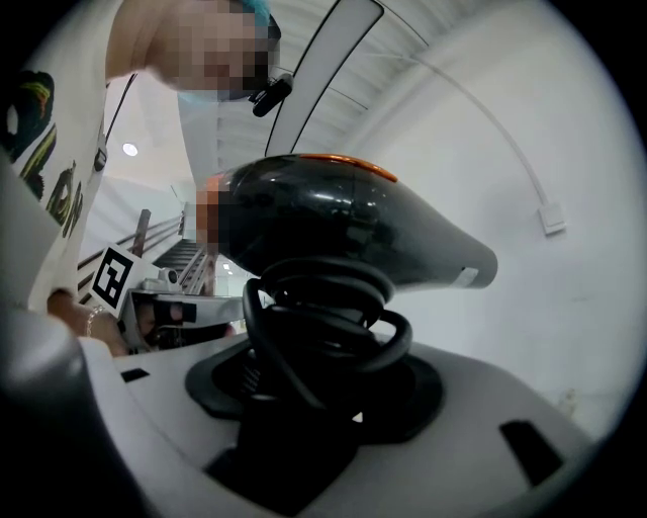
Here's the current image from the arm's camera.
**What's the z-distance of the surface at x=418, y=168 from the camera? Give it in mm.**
approximately 641 millimeters

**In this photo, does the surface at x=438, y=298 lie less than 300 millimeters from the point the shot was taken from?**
no

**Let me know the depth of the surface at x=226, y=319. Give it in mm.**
approximately 131 millimeters

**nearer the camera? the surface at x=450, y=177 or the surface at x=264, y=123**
the surface at x=450, y=177

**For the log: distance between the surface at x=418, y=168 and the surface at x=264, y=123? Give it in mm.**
approximately 1159 millimeters

